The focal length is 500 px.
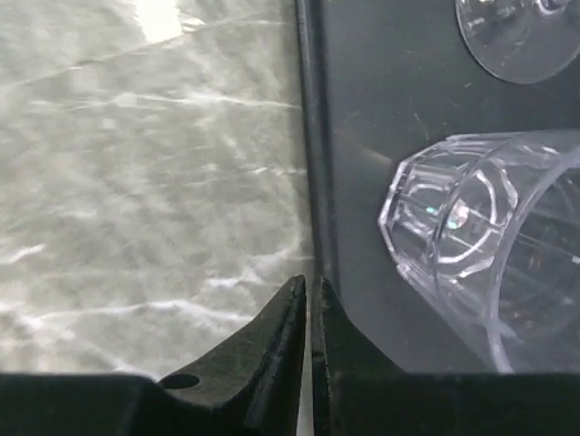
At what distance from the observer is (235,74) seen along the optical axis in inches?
7.22

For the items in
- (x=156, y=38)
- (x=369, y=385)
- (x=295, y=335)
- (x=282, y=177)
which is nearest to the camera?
(x=369, y=385)

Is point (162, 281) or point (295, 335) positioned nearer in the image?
point (295, 335)

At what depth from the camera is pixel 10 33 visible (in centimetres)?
16.5

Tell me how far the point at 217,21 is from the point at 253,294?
103 mm

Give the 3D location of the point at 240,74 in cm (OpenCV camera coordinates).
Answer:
(-1.8, -5.2, 18.4)

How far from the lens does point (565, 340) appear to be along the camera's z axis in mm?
246

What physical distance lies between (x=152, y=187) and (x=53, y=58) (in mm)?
52

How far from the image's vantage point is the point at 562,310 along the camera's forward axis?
24.3cm

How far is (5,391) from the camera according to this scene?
0.114ft

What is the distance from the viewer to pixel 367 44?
0.624ft

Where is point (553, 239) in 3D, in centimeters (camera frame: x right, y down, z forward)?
(12.5, 1.0, 23.0)

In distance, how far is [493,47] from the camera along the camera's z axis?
0.202 metres

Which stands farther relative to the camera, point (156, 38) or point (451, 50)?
point (451, 50)

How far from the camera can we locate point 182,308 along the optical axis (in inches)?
7.81

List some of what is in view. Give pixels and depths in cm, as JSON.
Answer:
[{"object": "faceted tumbler", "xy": [546, 243], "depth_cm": 23.0}]

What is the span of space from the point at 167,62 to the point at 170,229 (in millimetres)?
60

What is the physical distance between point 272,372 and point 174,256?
0.121m
